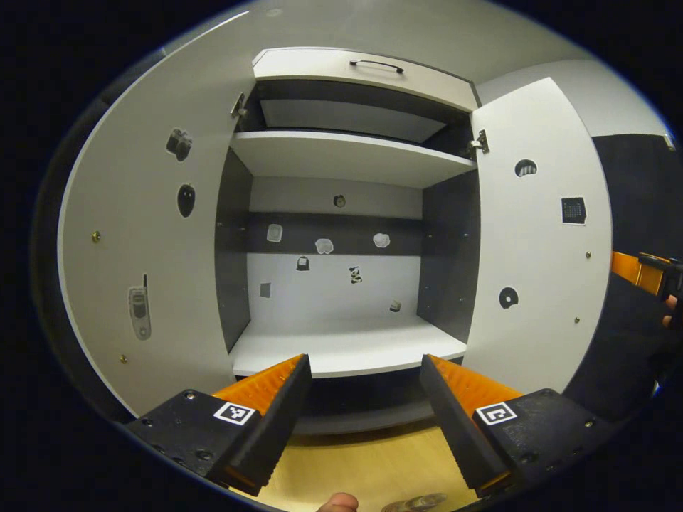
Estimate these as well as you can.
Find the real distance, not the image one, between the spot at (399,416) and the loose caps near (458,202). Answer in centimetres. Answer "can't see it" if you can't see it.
can't see it
Where in the image do you see the open cabinet, and how far from the camera (in centimetres)? Answer "can't see it" if you can't see it.
(347,213), 60 centimetres
